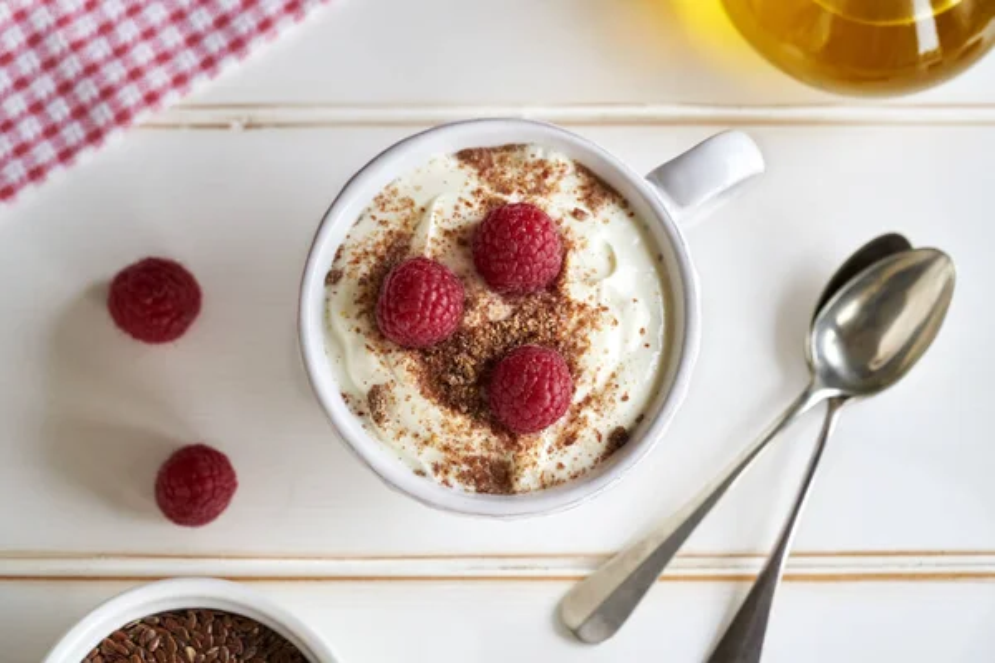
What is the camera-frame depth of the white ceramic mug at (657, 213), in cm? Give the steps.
Opposite edges: (297, 318), (699, 318)
Physical span across the line of sight: about 9.4 cm
Span in the image = 699 - 297 = 402 px
Focal length: about 2280 px
Distance = focal length * physical span / span in the image = 2280 * 9.4 / 402 = 53.3 cm
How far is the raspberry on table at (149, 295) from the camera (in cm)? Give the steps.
Opposite edges: (107, 300), (202, 300)
Physical span across the line of sight: about 2.4 cm
Span in the image = 202 - 107 = 95 px
Distance = focal length * physical span / span in the image = 2280 * 2.4 / 95 = 57.6 cm
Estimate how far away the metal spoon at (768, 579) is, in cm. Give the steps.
Opposite edges: (910, 243), (580, 642)
Physical span across the line of sight: about 13.2 cm
Span in the image = sqrt((910 - 580)^2 + (642 - 243)^2) = 518 px
Distance = focal length * physical span / span in the image = 2280 * 13.2 / 518 = 58.1 cm
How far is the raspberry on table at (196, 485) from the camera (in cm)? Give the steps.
Opposite edges: (153, 486), (237, 486)
Physical span across the line of sight: about 2.1 cm
Span in the image = 237 - 153 = 84 px
Distance = focal length * physical span / span in the image = 2280 * 2.1 / 84 = 57.0 cm
